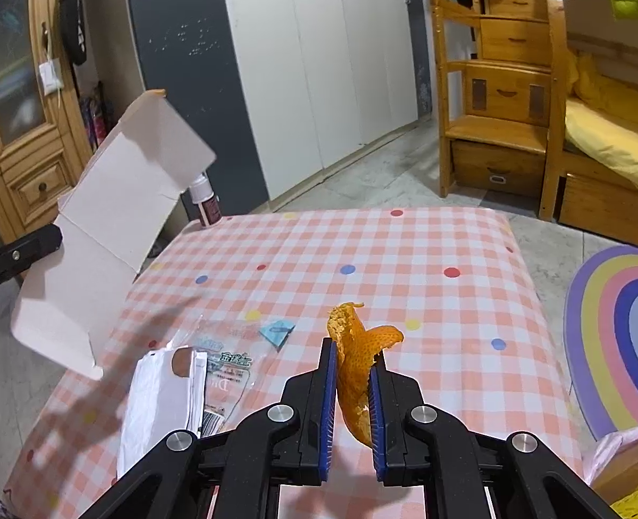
What is the depth value of point (571, 79)?
a. 2460 mm b. 1166 mm
Answer: b.
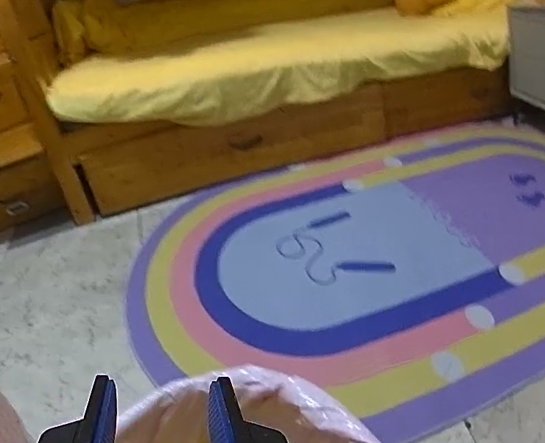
What is the depth value of point (109, 358)?
a. 519 mm b. 1250 mm c. 805 mm
Answer: c.
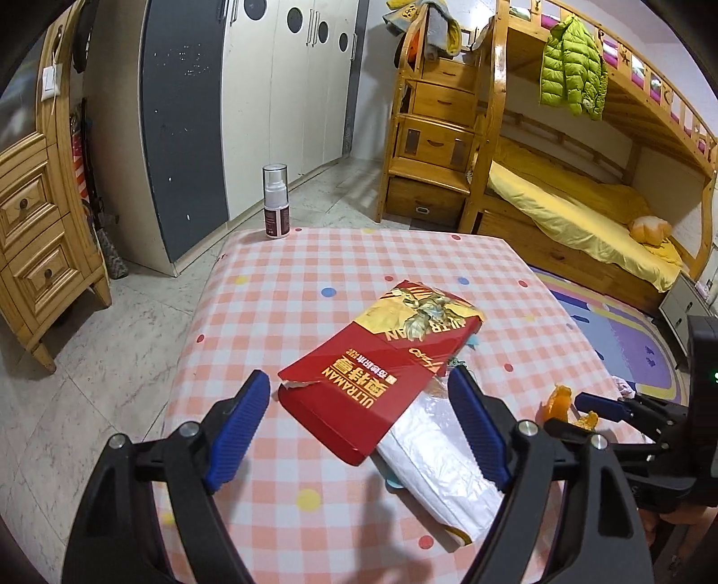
What is the depth value of point (547, 192)?
a. 1189 mm b. 2520 mm
Answer: a.
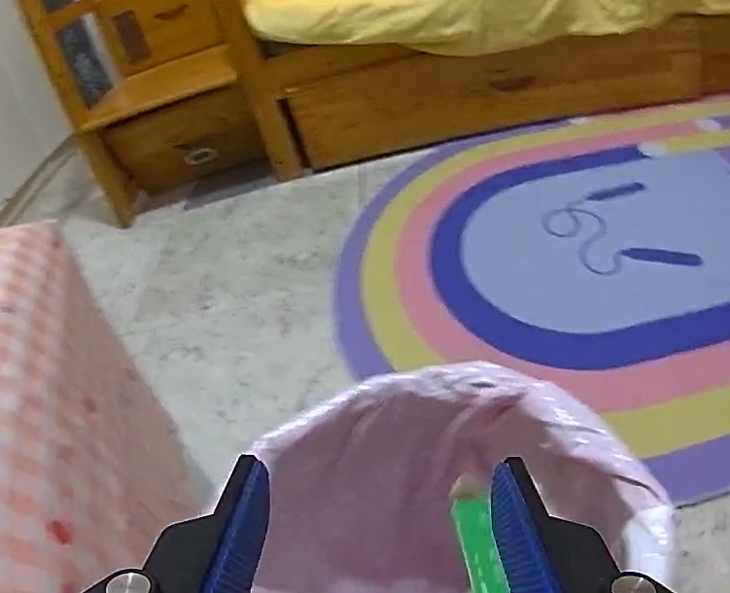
What is the depth value of point (636, 59)?
a. 1147 mm b. 1644 mm c. 2355 mm
Answer: a.
